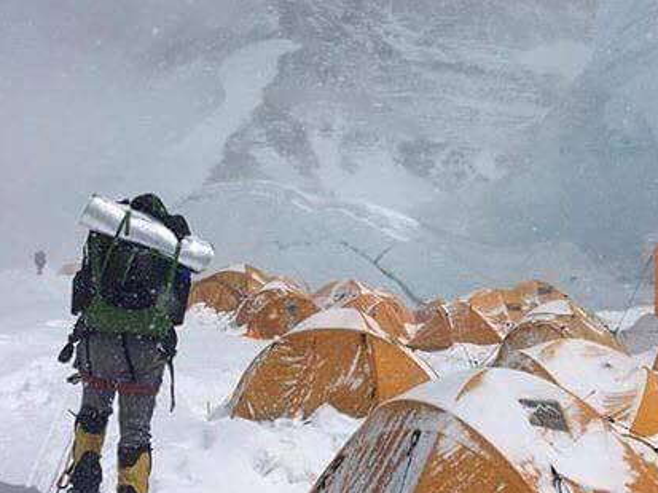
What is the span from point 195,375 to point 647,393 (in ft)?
22.7

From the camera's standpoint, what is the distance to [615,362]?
30.4 ft

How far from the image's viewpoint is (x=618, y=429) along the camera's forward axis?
209 inches

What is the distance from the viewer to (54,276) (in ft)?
111

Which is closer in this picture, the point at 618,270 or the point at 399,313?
the point at 399,313

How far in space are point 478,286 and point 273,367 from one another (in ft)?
117

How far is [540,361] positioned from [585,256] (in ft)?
109

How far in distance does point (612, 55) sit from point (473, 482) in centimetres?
4284

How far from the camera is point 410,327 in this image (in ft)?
68.2

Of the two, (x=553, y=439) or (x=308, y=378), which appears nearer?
(x=553, y=439)

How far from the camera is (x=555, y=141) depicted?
4632 cm

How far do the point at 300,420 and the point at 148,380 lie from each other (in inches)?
175

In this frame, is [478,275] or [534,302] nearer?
[534,302]

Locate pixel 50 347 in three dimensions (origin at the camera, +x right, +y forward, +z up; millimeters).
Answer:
(-4482, 12996, -1629)

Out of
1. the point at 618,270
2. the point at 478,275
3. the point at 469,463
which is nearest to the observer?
the point at 469,463

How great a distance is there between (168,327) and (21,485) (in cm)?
181

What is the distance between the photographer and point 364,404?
8994 mm

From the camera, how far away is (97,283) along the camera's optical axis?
4754mm

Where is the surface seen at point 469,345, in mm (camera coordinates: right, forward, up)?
(3451, 18418, -2430)

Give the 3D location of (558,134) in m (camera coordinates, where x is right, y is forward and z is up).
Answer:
(14.35, 46.17, 6.98)

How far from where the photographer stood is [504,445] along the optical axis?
177 inches

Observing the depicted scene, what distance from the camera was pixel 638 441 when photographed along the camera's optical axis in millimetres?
5204

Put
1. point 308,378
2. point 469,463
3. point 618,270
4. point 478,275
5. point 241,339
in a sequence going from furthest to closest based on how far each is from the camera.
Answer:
point 478,275 → point 618,270 → point 241,339 → point 308,378 → point 469,463
